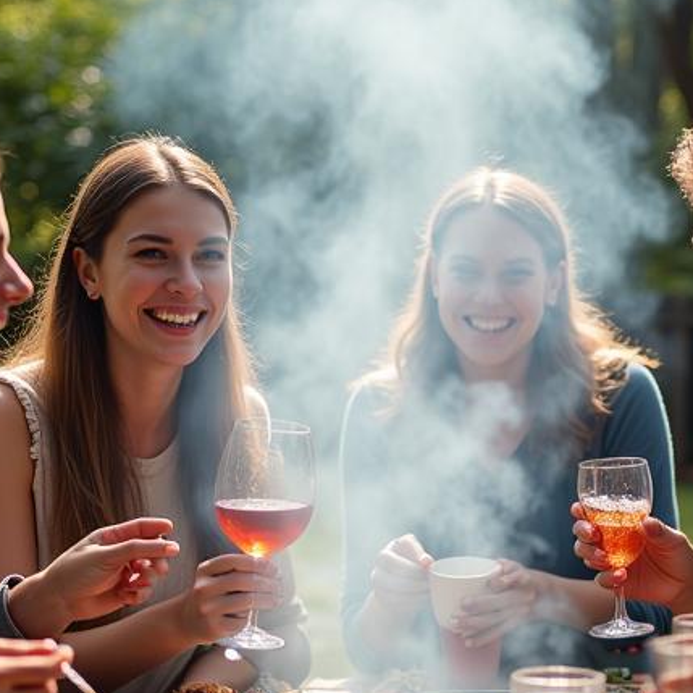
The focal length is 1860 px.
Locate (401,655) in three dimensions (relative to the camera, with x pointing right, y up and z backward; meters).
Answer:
(0.13, -0.74, -4.41)

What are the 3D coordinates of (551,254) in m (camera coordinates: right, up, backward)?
(0.55, 0.25, -4.99)

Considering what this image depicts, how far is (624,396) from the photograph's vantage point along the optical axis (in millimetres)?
5047

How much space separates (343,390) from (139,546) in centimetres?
953

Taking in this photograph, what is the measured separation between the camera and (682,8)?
61.7ft

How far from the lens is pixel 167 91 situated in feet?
43.9

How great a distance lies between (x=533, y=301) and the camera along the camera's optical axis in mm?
4926

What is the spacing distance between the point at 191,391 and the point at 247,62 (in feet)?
32.7

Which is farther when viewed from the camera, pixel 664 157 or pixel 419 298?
pixel 664 157

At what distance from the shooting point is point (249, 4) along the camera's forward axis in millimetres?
15822

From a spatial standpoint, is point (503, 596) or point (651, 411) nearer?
point (503, 596)

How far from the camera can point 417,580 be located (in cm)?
410

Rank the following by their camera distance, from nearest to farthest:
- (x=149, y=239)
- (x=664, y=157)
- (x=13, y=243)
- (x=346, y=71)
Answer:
(x=149, y=239), (x=13, y=243), (x=346, y=71), (x=664, y=157)

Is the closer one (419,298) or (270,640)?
(270,640)

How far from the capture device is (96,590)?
3.39 m

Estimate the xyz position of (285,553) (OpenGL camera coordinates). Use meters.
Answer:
(-0.15, -0.51, -4.56)

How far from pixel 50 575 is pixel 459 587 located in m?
0.87

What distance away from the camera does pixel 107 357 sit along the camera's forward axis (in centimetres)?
454

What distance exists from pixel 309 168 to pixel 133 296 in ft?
31.5

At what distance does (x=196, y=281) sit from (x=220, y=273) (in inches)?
3.9

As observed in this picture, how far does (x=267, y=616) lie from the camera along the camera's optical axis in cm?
439

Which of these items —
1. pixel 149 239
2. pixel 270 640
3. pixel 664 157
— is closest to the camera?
pixel 270 640

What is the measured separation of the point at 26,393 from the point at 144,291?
0.37 m
